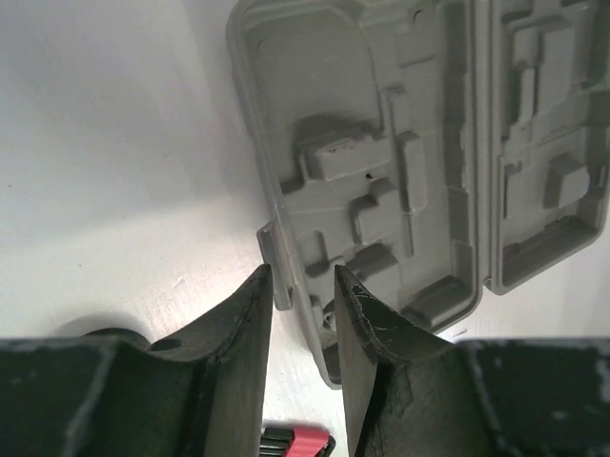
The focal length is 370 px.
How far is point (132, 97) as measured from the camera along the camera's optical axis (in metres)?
0.144

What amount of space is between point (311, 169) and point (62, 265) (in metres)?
0.114

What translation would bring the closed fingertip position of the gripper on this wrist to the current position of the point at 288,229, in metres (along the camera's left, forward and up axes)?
(0.007, 0.021, 0.018)

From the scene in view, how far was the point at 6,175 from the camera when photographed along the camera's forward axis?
0.443 feet

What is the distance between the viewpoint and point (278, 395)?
0.227 m

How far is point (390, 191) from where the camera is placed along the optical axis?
192mm

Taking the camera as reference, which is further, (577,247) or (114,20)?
(577,247)

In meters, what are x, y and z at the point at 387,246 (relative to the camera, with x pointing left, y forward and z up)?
(-0.046, 0.216, -0.010)

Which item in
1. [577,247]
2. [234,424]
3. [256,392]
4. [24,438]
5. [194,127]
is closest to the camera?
[24,438]

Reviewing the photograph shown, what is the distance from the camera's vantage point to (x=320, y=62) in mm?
167

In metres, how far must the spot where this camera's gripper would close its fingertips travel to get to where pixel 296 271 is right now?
0.028

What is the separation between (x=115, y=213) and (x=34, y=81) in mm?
55

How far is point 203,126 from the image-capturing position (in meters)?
0.159

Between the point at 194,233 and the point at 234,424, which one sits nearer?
the point at 234,424

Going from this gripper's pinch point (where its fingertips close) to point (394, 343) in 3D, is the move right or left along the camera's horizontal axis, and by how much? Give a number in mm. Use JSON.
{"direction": "right", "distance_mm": 19}

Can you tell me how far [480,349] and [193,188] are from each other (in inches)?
5.93

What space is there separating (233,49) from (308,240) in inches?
3.67

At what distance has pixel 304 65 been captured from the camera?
0.538 ft

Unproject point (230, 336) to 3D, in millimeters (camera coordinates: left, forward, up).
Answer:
(17, 80, -23)

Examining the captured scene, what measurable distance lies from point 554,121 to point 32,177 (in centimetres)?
28.9

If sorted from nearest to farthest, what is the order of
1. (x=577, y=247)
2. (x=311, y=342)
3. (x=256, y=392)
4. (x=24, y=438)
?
(x=24, y=438) → (x=256, y=392) → (x=311, y=342) → (x=577, y=247)

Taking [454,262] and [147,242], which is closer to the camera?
[147,242]

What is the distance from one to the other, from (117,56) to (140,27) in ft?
0.046

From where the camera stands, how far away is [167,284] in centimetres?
17.4

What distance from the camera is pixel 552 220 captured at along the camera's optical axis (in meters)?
0.281

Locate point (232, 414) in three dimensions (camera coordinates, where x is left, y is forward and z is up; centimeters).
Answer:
(1.4, 6.8, -3.4)

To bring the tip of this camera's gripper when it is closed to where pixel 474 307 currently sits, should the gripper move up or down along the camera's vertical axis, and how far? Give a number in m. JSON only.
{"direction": "down", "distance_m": 0.033}
